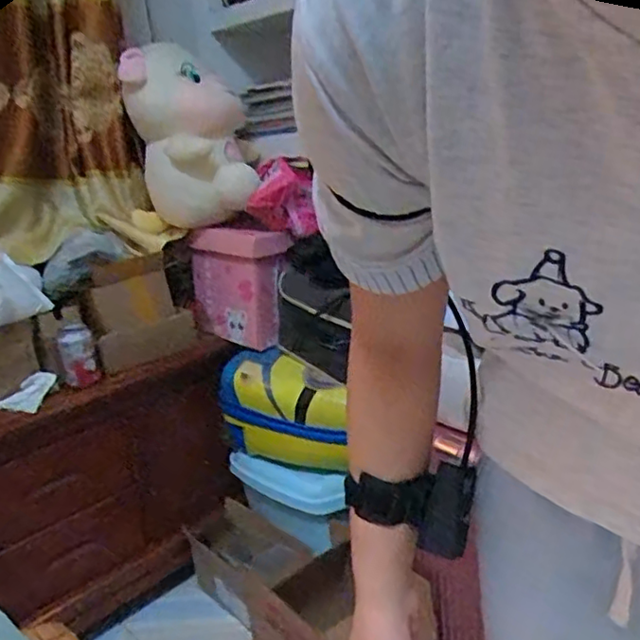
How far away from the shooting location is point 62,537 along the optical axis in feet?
4.174

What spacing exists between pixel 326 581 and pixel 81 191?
94.0 centimetres

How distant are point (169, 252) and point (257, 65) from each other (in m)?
0.533

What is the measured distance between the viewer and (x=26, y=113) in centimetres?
129.9

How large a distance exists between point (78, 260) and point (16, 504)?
1.605ft

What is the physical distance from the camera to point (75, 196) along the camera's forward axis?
1.358 m

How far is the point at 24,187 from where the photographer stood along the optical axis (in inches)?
50.55

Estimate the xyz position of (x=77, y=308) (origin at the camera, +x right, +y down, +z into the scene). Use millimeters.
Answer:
(-476, -23, 1233)

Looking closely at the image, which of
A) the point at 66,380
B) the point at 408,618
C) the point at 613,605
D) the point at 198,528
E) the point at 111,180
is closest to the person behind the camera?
the point at 613,605

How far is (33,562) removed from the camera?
1240 millimetres

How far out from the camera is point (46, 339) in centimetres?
123.3

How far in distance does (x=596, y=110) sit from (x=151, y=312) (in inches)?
47.66

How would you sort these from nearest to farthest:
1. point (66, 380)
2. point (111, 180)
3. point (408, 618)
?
point (408, 618) < point (66, 380) < point (111, 180)

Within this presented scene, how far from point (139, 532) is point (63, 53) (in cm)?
104.2

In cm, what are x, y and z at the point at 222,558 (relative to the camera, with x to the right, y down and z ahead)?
(-22.1, 53.6, 141.9)

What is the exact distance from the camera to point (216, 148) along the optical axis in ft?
4.364

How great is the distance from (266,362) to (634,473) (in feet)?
3.289

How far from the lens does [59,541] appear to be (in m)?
1.269

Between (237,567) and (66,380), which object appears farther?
(237,567)

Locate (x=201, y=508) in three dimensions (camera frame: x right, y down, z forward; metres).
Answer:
(-0.281, 0.447, 1.491)

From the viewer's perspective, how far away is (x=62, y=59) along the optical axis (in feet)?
4.330

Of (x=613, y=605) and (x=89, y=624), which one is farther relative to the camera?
(x=89, y=624)

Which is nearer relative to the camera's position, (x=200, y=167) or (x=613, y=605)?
(x=613, y=605)
